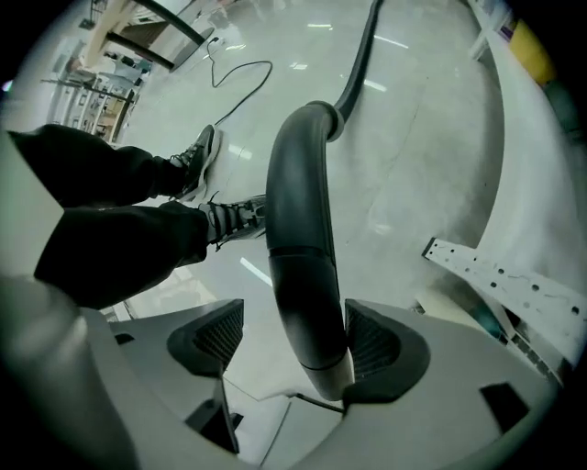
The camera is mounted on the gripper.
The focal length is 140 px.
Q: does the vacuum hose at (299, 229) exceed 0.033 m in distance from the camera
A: yes
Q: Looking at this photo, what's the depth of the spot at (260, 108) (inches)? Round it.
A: Approximately 14 in.
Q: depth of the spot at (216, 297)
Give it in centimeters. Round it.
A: It's 51 cm away.
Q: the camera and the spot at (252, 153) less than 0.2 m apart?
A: no
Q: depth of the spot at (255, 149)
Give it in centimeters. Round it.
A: The spot at (255, 149) sits about 37 cm away.
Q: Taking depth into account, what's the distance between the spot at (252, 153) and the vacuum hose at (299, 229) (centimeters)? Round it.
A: It's about 40 cm.
